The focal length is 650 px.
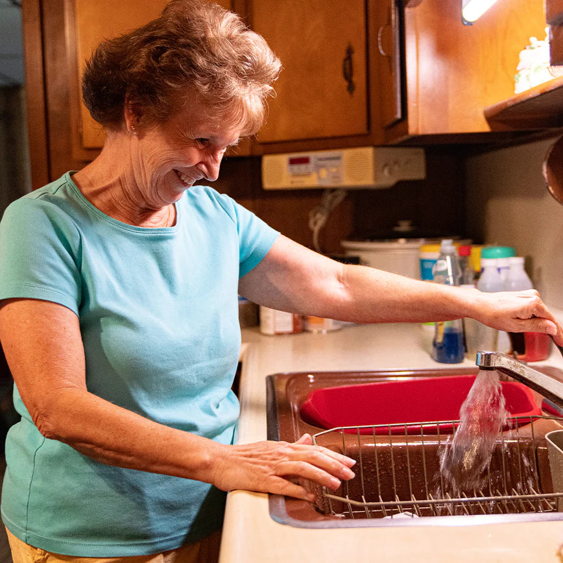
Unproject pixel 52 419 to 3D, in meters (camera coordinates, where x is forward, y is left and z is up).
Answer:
(0.78, 0.27, -0.17)

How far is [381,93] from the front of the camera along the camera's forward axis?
1.92 meters

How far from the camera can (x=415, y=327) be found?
6.41 ft

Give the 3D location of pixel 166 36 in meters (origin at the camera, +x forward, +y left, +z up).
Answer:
(0.88, 0.16, 0.33)

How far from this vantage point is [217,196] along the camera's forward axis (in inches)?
46.3

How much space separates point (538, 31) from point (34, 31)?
1767 millimetres

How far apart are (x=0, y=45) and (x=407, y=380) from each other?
442cm

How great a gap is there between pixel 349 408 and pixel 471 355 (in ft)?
1.30

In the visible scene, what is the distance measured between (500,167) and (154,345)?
139 cm

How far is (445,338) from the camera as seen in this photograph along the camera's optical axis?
1444mm

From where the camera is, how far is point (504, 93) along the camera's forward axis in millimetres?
1452

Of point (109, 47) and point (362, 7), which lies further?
point (362, 7)

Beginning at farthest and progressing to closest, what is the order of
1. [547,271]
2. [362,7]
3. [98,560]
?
1. [362,7]
2. [547,271]
3. [98,560]

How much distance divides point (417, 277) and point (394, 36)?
0.76m

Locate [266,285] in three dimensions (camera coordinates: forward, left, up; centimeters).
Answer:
(122, 3, -1)

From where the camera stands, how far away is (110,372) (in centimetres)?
91

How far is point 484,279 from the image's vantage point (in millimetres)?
1487

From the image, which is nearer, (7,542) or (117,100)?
(117,100)

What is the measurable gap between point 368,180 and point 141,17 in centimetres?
93

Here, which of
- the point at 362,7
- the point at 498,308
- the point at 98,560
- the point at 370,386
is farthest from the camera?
the point at 362,7

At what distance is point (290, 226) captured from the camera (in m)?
2.46

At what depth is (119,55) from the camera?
926 millimetres

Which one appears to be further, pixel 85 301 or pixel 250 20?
pixel 250 20
